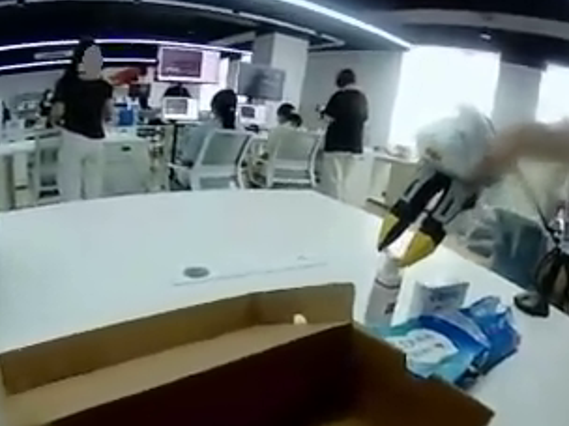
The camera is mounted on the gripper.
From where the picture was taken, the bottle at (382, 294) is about 0.46m away.
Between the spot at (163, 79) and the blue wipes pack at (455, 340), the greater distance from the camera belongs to the spot at (163, 79).
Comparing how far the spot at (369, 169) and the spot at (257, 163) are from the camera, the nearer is the spot at (257, 163).
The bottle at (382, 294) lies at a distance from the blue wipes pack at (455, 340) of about 0.11m.
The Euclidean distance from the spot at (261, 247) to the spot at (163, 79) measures 2.85m.
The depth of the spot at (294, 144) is 3.37m.
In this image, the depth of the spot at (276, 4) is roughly 4.63m.
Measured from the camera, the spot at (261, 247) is 0.76m away.
